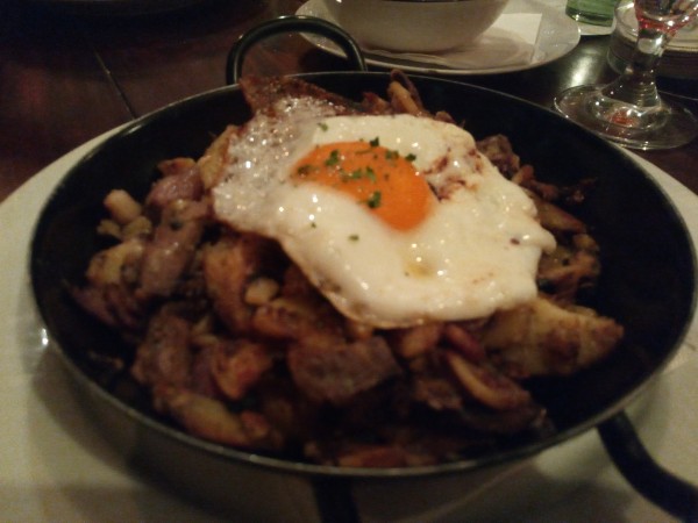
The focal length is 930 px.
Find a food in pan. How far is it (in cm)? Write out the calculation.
Location: (351, 281)
Opposite edges: (86, 272), (621, 328)
Apparent span = √((621 − 86)² + (328 − 272)²) = 538 px
Actual span ≈ 16.6 cm
Distance from the camera = focal length × actual span / apparent span = 930 × 16.6 / 538 = 28.7 cm
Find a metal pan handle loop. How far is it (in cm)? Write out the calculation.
Location: (291, 28)
Opposite edges: (230, 48), (349, 35)
Apparent span = √((349 − 230)² + (48 − 35)²) = 120 px
Actual span ≈ 4.7 cm
Distance from the camera = focal length × actual span / apparent span = 930 × 4.7 / 120 = 36.4 cm
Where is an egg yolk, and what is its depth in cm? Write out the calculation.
Location: (370, 179)
Opposite edges: (308, 153), (429, 205)
Apparent span = √((429 − 308)² + (205 − 153)²) = 132 px
Actual span ≈ 4.3 cm
Distance from the camera = focal length × actual span / apparent span = 930 × 4.3 / 132 = 30.3 cm
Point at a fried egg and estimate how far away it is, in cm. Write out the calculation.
Location: (384, 212)
Opposite edges: (228, 151), (535, 272)
Apparent span = √((535 − 228)² + (272 − 151)²) = 330 px
Actual span ≈ 10.7 cm
Distance from the camera = focal length × actual span / apparent span = 930 × 10.7 / 330 = 30.2 cm
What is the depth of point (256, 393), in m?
0.272
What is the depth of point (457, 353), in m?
0.274
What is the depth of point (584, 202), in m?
0.342
